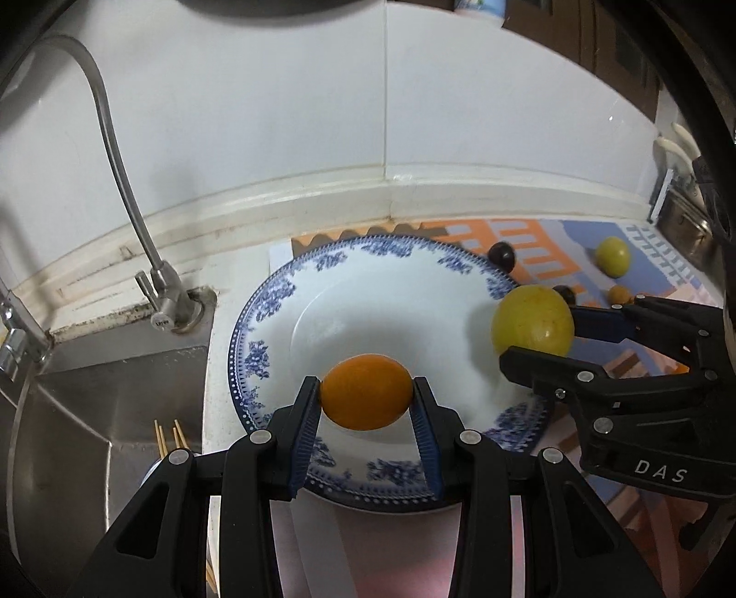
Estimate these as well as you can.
What's the distance from my viewpoint to the point at (565, 236)? Use cm. Reply in plain English.
It's about 29.0 cm away.
depth from camera for the point at (329, 192)
Use cm. Reply in plain English.
Maybe 26.2 cm.
From the camera, how far is the point at (417, 185)? Use cm. Reply in plain English.
The camera is 27.8 cm from the point at (417, 185).
